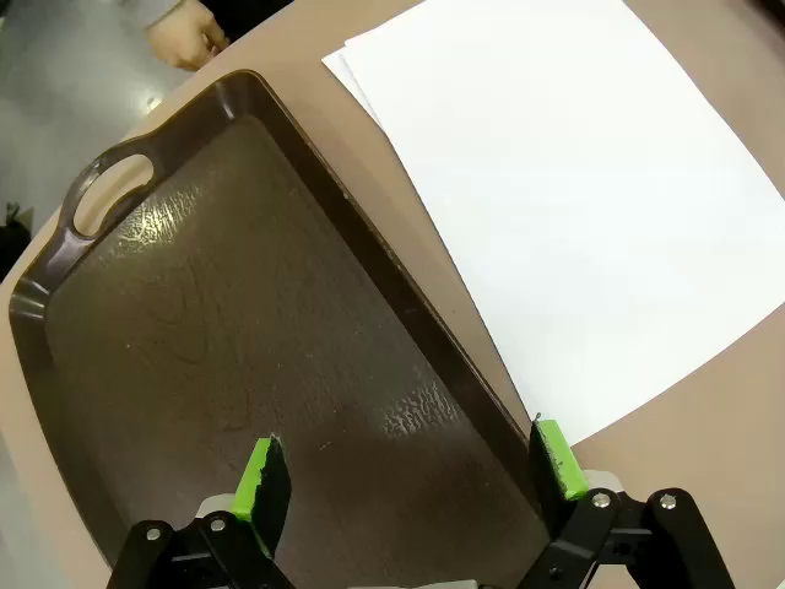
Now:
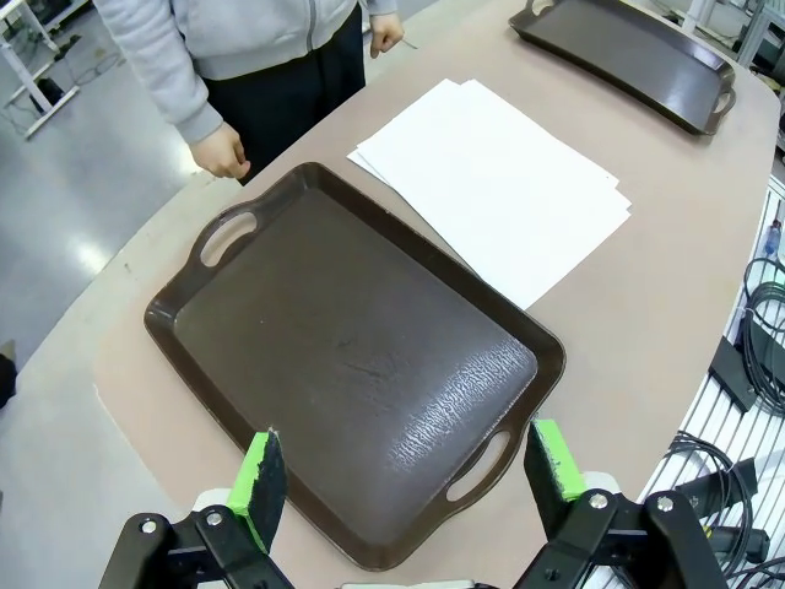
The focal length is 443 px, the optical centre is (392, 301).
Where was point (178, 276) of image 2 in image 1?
[45, 249]
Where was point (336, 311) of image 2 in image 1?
[230, 363]
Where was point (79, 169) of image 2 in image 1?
[122, 30]
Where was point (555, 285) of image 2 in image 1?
[636, 409]
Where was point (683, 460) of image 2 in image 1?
out of view
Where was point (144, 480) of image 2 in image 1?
hidden
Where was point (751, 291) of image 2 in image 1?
out of view
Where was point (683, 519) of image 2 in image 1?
on the gripper
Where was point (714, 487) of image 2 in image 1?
out of view
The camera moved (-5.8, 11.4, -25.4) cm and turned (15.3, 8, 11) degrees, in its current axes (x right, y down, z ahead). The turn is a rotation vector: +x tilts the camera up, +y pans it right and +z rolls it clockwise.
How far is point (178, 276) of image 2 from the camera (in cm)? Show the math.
In image 1: (45, 249)
Lens distortion: too large to triangulate
Estimated depth: about 48.6 cm
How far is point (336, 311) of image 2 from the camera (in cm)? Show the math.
In image 1: (230, 363)
Lens distortion: too large to triangulate
Estimated depth: about 47.6 cm
